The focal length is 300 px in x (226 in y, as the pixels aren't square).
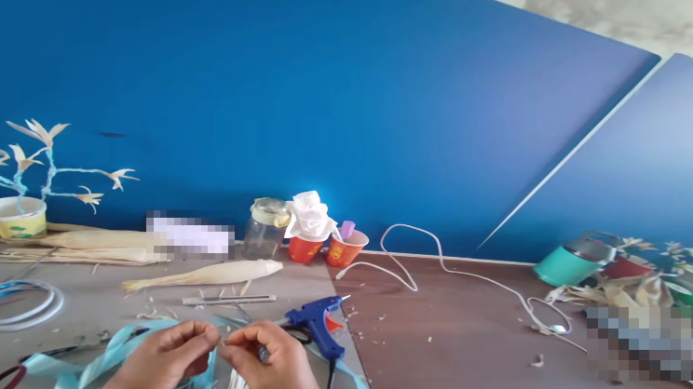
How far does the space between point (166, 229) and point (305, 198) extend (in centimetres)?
28.0

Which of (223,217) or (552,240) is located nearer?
(223,217)

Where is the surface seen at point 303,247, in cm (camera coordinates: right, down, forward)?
(-8.5, 13.7, 55.9)

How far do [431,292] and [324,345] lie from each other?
29.6 centimetres

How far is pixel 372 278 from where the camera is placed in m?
0.584

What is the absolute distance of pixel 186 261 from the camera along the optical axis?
48.2cm

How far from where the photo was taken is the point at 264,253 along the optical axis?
539 millimetres

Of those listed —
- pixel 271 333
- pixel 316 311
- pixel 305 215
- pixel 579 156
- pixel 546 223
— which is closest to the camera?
pixel 271 333

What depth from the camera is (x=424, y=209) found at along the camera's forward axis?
0.662 metres

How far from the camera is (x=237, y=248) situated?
542 mm

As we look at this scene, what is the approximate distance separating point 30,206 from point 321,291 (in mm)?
495

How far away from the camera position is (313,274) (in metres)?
0.548

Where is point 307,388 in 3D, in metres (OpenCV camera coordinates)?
(-0.034, 0.228, 0.242)

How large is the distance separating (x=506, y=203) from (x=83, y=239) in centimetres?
81.3

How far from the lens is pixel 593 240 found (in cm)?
74.6

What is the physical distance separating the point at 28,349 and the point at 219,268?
250mm

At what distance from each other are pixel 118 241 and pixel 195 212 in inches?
5.67

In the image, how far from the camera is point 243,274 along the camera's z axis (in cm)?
45.9

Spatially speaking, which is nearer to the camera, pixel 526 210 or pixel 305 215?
pixel 305 215

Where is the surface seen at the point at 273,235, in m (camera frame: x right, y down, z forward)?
(-0.137, 0.102, 0.531)

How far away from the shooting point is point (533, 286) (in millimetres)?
750

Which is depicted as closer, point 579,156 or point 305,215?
point 305,215

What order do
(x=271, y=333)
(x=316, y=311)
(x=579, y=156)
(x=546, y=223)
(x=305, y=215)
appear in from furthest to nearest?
(x=546, y=223) → (x=579, y=156) → (x=305, y=215) → (x=316, y=311) → (x=271, y=333)
